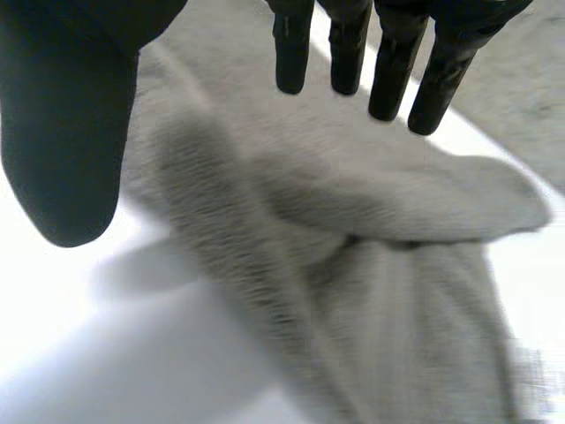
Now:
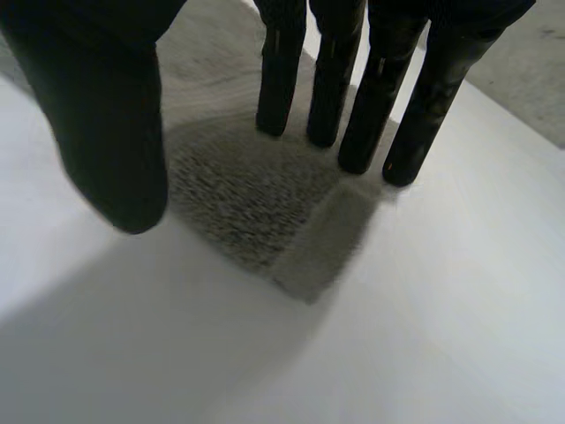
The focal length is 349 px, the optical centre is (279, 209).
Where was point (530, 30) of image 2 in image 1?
out of view
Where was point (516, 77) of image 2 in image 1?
out of view
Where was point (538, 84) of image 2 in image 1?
out of view
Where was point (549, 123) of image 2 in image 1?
out of view
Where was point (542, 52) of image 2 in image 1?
out of view
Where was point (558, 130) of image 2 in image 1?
out of view
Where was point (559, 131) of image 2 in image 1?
out of view
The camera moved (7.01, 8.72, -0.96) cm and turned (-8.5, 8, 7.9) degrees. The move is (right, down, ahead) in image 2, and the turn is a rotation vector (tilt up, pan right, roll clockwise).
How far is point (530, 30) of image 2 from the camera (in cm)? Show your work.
Match in image 1: out of view, so can't triangulate
Estimated depth: about 49.8 cm
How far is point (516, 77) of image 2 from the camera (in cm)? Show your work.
Match in image 1: out of view, so can't triangulate
Estimated depth: about 53.0 cm
